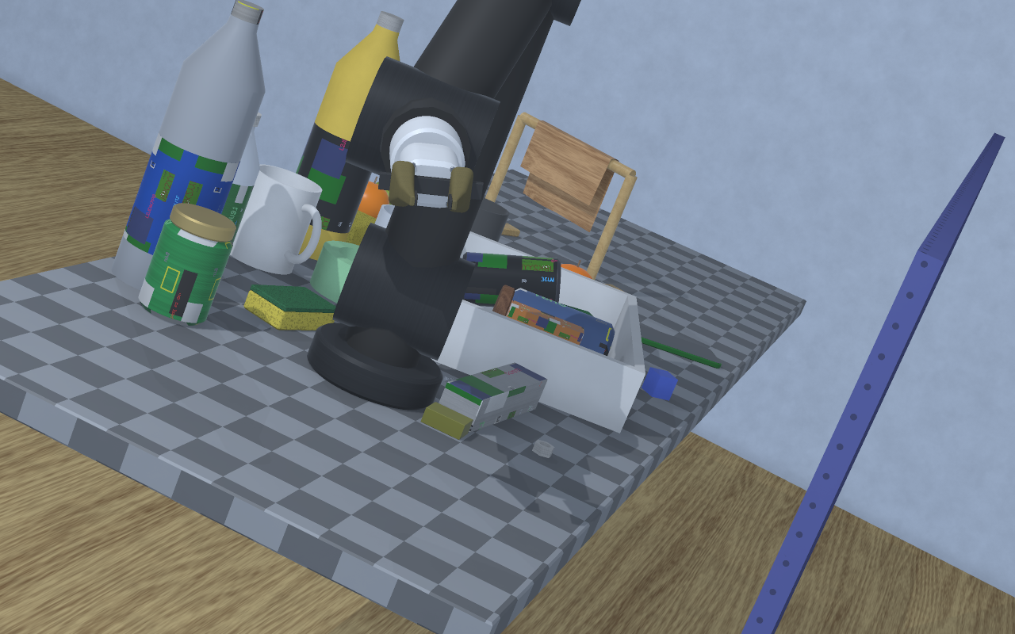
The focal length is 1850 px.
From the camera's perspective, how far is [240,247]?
214.9 centimetres

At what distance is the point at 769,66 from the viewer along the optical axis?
4.716 m

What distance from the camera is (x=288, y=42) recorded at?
5264 millimetres

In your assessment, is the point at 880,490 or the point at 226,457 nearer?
the point at 226,457

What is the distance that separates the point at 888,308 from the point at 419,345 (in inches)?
117.11

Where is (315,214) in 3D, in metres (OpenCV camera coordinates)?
(-0.221, -0.118, 2.126)

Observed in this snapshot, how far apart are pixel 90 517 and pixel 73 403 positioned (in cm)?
150.3

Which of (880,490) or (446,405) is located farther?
(880,490)

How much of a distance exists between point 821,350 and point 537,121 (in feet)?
7.007

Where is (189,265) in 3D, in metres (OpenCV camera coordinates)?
(-0.314, -0.050, 1.822)

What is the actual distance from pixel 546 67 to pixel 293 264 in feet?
9.411

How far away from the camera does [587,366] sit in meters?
2.063

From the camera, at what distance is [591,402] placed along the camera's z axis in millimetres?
2073

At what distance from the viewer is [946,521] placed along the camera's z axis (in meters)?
4.629

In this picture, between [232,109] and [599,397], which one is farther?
[599,397]

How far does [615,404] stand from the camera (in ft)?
6.798

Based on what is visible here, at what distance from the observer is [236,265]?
6.975 feet
